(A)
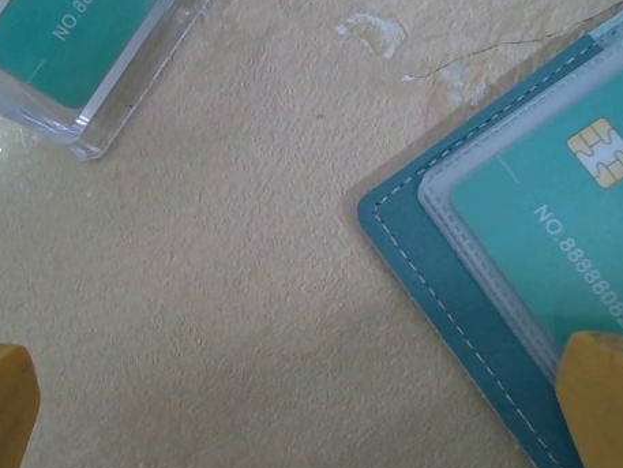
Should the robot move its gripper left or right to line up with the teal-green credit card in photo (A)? right
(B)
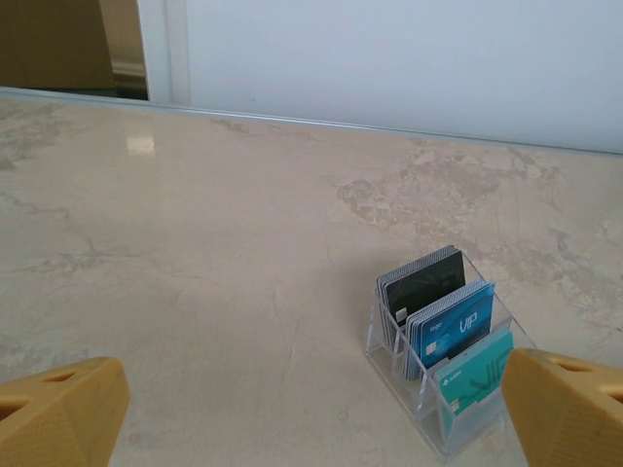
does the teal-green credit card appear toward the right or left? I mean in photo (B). right
